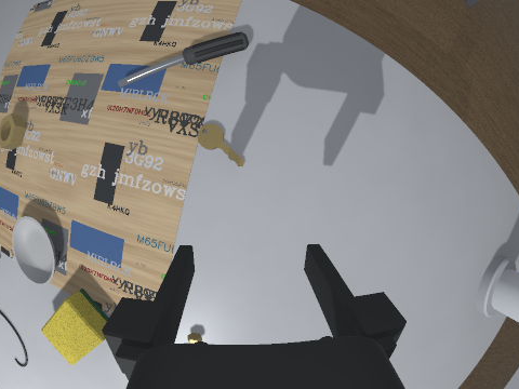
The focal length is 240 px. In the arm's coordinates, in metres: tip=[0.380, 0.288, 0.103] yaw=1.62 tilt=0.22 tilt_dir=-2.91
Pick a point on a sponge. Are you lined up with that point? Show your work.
Sponge: at (76, 326)
Where the gripper would land: (249, 235)
Error right in the picture ~ -0.173 m
Error up in the picture ~ -0.098 m
Picture right, in the arm's axes = (cos(yaw), sin(yaw)) = (cos(1.62), sin(1.62)) = (-0.049, 0.999)
Picture up, in the arm's axes = (-sin(yaw), cos(yaw)) = (-0.999, -0.049)
Move = error right * picture right + error up * picture up = -0.173 * (-0.049, 0.999) + (-0.098) * (-0.999, -0.049) = (0.106, -0.168) m
New position = tip + move = (0.380, 0.288) + (0.106, -0.168) = (0.486, 0.120) m
Distance to move = sqrt(0.106**2 + (-0.168)**2) = 0.199 m
Lined up (within 0.02 m)? 0.199 >= 0.02, so no
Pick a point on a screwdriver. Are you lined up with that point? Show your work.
Screwdriver: at (196, 55)
Where the gripper would land: (249, 235)
Error right in the picture ~ -0.044 m
Error up in the picture ~ 0.155 m
Picture right, in the arm's axes = (cos(yaw), sin(yaw)) = (cos(1.62), sin(1.62)) = (-0.049, 0.999)
Picture up, in the arm's axes = (-sin(yaw), cos(yaw)) = (-0.999, -0.049)
Move = error right * picture right + error up * picture up = -0.044 * (-0.049, 0.999) + 0.155 * (-0.999, -0.049) = (-0.153, -0.052) m
New position = tip + move = (0.380, 0.288) + (-0.153, -0.052) = (0.227, 0.236) m
Distance to move = sqrt((-0.153)**2 + (-0.052)**2) = 0.162 m
Lined up (within 0.02 m)? 0.162 >= 0.02, so no
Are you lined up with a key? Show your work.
Key: at (216, 142)
Where the gripper would land: (249, 235)
Error right in the picture ~ -0.027 m
Error up in the picture ~ 0.079 m
Picture right, in the arm's axes = (cos(yaw), sin(yaw)) = (cos(1.62), sin(1.62)) = (-0.049, 0.999)
Picture up, in the arm's axes = (-sin(yaw), cos(yaw)) = (-0.999, -0.049)
Move = error right * picture right + error up * picture up = -0.027 * (-0.049, 0.999) + 0.079 * (-0.999, -0.049) = (-0.078, -0.031) m
New position = tip + move = (0.380, 0.288) + (-0.078, -0.031) = (0.302, 0.257) m
Distance to move = sqrt((-0.078)**2 + (-0.031)**2) = 0.084 m
Lined up (within 0.02 m)? 0.084 >= 0.02, so no
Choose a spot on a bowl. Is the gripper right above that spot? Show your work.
Bowl: at (34, 251)
Where the gripper would land: (249, 235)
Error right in the picture ~ -0.251 m
Error up in the picture ~ -0.031 m
Picture right, in the arm's axes = (cos(yaw), sin(yaw)) = (cos(1.62), sin(1.62)) = (-0.049, 0.999)
Picture up, in the arm's axes = (-sin(yaw), cos(yaw)) = (-0.999, -0.049)
Move = error right * picture right + error up * picture up = -0.251 * (-0.049, 0.999) + (-0.031) * (-0.999, -0.049) = (0.043, -0.249) m
New position = tip + move = (0.380, 0.288) + (0.043, -0.249) = (0.423, 0.039) m
Distance to move = sqrt(0.043**2 + (-0.249)**2) = 0.253 m
Lined up (within 0.02 m)? 0.253 >= 0.02, so no
